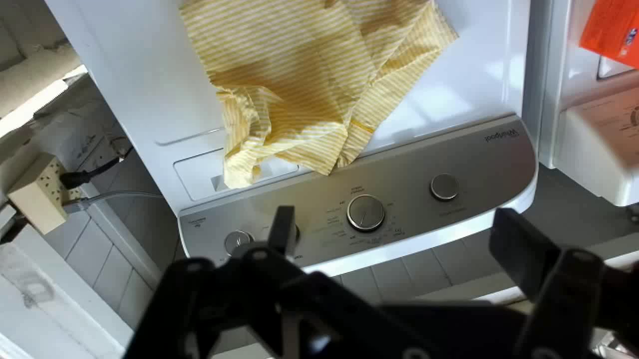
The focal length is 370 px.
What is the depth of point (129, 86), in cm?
59.7
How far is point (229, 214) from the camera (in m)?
0.714
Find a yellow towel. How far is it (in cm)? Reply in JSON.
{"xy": [316, 63], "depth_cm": 57.1}
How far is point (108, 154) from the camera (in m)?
0.826
